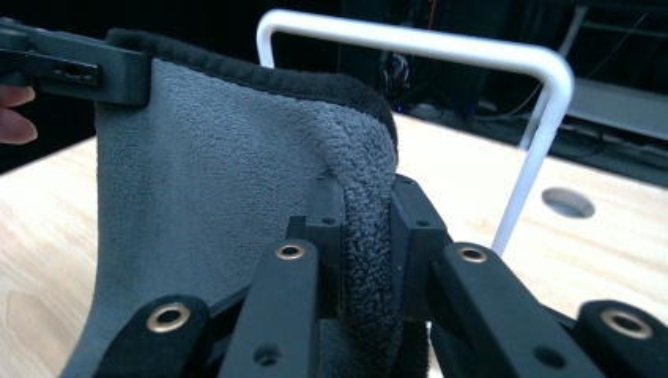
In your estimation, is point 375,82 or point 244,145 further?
point 375,82

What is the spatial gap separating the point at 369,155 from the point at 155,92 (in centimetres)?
11.5

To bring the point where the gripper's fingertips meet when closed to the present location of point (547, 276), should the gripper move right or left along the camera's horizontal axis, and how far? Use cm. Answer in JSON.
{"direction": "right", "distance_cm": 16.9}

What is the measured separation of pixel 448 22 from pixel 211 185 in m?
1.802

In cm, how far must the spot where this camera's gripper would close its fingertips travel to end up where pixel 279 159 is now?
3.1

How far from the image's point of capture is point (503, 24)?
4.260 feet

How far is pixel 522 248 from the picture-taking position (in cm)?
30.7

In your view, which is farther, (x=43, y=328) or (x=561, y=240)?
(x=561, y=240)

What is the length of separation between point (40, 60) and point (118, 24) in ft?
3.684

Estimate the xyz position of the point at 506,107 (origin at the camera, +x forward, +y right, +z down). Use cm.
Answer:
(181.6, 92.2, -43.1)

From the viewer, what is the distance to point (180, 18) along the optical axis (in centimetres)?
116.9

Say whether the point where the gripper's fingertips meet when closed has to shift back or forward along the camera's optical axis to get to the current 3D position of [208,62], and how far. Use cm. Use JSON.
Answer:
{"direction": "forward", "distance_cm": 3.1}

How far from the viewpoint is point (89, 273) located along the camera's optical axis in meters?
0.286

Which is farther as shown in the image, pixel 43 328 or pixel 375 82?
pixel 375 82

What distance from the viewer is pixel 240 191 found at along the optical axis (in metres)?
0.133

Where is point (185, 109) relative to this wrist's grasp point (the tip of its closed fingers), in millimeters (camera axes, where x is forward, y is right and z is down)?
(36, -73, -41)

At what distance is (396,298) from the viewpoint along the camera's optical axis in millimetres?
83

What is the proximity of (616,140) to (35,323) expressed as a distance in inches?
84.00

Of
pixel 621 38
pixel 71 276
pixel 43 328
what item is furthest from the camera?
pixel 621 38

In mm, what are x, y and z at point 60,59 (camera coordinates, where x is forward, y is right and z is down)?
(139, -112, -53)

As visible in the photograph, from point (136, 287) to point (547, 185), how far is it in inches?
15.85

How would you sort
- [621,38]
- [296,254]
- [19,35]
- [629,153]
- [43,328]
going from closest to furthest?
[296,254]
[19,35]
[43,328]
[621,38]
[629,153]

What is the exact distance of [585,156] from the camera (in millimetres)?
1557

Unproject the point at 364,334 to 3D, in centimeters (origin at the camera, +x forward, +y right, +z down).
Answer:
(8.3, 0.8, 3.5)

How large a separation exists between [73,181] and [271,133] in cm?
39.0

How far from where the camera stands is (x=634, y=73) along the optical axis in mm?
1449

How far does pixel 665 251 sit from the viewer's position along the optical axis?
30.4 centimetres
